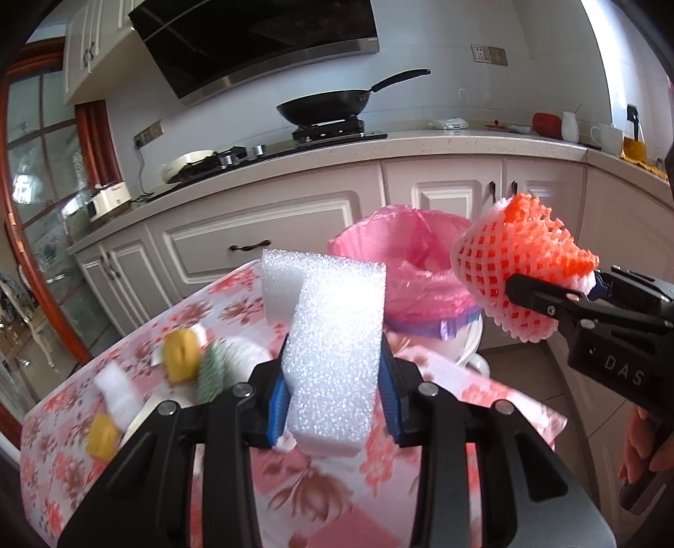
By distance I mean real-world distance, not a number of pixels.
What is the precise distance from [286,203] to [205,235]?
27.2 cm

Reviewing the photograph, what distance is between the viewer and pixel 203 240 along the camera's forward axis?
694mm

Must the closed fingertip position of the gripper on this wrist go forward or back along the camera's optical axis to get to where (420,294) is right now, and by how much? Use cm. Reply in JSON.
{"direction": "forward", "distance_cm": 14.9}

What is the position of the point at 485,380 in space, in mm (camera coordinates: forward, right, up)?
(226, 158, -108)

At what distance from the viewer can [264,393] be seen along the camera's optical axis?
75 mm

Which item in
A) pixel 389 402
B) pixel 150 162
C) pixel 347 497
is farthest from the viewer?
pixel 150 162

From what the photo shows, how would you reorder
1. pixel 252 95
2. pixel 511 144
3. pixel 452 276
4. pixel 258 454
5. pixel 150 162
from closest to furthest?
pixel 258 454 < pixel 452 276 < pixel 511 144 < pixel 252 95 < pixel 150 162

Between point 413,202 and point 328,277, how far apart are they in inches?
20.04

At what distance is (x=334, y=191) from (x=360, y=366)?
53.6 cm

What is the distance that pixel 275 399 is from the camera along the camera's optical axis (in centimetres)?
7.3

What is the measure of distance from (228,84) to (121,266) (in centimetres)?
89.4

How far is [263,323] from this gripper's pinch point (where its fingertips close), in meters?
0.269

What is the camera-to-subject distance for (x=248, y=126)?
3.281 ft

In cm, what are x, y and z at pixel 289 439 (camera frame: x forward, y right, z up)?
(20.5, -4.3, -15.1)

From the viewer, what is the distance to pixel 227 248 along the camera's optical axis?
0.700m

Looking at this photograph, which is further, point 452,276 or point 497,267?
point 452,276

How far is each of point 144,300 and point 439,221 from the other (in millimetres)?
1129

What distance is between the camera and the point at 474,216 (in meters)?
0.562

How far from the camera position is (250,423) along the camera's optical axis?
65 millimetres

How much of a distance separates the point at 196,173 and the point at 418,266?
79.4cm

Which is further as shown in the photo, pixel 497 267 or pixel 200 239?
pixel 200 239

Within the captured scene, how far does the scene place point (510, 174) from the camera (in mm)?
484

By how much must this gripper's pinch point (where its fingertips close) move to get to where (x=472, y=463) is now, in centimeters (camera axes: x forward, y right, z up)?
(1.7, 11.1, -11.6)

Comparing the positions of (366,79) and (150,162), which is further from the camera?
(150,162)

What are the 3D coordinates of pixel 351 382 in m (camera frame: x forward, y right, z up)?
(0.087, 0.006, -0.037)

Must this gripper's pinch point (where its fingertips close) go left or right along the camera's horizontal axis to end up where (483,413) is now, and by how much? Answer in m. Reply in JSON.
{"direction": "right", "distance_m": 0.049}

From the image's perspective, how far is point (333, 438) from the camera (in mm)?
73
